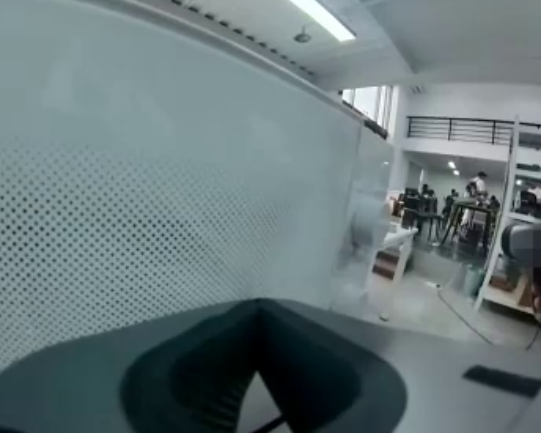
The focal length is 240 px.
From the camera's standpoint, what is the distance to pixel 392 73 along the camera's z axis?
2710 millimetres

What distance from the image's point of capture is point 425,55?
2.320 meters

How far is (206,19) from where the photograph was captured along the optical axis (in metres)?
2.276

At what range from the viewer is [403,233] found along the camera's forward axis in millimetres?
1342

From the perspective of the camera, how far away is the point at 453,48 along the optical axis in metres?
1.981

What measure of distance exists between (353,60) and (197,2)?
230.4 cm

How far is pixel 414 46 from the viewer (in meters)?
2.190

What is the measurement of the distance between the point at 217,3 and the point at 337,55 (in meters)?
1.832

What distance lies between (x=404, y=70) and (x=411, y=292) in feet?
8.969

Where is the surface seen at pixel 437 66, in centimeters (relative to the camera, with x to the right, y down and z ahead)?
(218.2, -181.9, 233.6)

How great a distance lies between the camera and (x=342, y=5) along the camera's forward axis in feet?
5.988

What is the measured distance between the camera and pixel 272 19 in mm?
2270

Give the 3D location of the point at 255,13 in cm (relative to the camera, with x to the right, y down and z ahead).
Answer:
(-13.8, -235.1, 216.7)

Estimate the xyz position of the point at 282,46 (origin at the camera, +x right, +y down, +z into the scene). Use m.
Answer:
(0.205, -2.421, 2.883)

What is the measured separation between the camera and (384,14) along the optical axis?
178.5 cm
